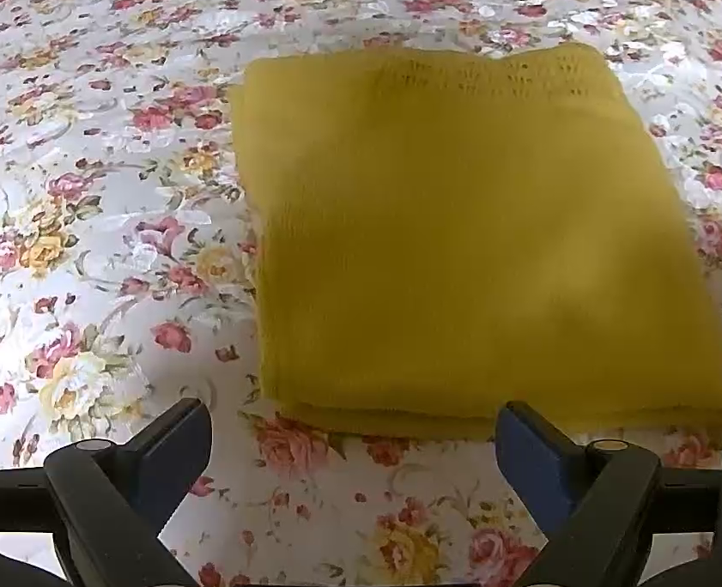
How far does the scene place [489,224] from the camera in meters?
0.256

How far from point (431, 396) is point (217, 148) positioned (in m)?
0.185

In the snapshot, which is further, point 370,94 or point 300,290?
point 370,94

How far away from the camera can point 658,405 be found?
22.0 cm

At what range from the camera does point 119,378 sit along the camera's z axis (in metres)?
0.221

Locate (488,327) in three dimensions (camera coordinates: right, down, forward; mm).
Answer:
(45, 12, 224)

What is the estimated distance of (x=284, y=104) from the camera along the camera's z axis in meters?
0.309

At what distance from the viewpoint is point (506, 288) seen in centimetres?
23.6

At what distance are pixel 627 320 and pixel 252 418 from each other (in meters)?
0.147

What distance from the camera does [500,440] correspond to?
139 mm

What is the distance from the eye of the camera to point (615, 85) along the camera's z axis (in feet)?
1.072

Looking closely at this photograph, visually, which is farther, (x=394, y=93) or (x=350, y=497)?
(x=394, y=93)

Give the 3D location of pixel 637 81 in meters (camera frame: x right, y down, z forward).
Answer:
(0.190, -0.143, 0.391)

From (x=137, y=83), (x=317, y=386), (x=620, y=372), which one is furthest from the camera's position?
(x=137, y=83)

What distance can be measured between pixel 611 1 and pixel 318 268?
404 millimetres

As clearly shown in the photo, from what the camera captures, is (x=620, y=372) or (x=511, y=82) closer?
(x=620, y=372)

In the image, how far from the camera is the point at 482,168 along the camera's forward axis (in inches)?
10.90

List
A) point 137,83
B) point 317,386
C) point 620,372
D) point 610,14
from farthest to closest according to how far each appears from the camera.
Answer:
point 610,14 → point 137,83 → point 620,372 → point 317,386

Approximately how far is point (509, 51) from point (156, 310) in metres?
0.292

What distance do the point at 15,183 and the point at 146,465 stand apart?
9.87 inches

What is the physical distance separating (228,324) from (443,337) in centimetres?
8.1

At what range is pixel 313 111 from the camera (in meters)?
0.302

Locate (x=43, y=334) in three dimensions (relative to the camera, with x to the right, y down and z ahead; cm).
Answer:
(-12.9, 1.8, 23.8)
